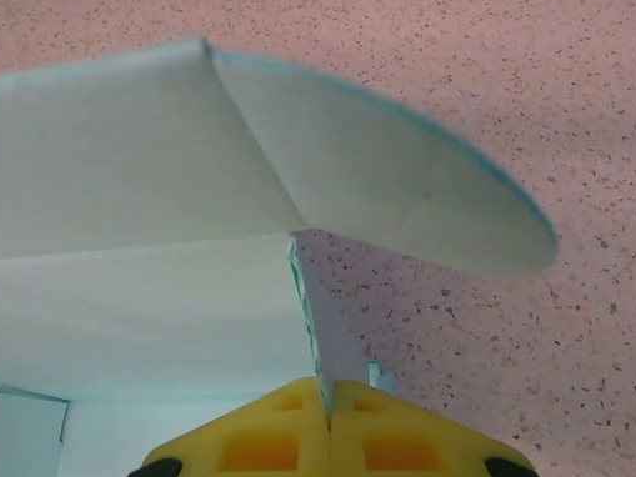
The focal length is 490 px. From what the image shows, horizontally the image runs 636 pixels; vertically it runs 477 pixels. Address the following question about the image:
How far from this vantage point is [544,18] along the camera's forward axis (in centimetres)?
30.8

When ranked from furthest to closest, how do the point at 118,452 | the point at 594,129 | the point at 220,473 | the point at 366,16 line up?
the point at 366,16 > the point at 594,129 > the point at 118,452 > the point at 220,473

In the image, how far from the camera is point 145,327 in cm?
12.3

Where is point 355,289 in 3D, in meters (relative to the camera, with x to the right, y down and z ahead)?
(0.018, 0.024, 0.238)

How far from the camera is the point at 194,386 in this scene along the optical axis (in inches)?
7.38

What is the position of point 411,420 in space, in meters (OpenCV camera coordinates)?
(0.014, 0.027, 0.074)

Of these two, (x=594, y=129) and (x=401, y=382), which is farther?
(x=594, y=129)

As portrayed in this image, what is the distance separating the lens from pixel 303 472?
0.202 ft

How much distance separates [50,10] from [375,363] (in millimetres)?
403

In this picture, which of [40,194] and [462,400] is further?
[462,400]

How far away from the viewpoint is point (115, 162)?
0.201 ft

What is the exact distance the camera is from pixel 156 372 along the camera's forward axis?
16.7cm

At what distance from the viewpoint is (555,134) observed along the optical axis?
262mm

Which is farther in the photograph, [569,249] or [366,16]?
[366,16]

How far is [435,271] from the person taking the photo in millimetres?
235

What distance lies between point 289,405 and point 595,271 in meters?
0.193

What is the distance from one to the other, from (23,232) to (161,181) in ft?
0.105

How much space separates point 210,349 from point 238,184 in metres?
0.085

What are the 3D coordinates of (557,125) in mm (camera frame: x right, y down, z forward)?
(133, -62, 265)

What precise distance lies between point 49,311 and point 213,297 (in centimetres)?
4.4

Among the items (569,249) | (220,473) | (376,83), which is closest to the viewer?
(220,473)

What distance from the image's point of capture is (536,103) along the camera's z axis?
0.275m

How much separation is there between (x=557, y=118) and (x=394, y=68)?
0.103 meters
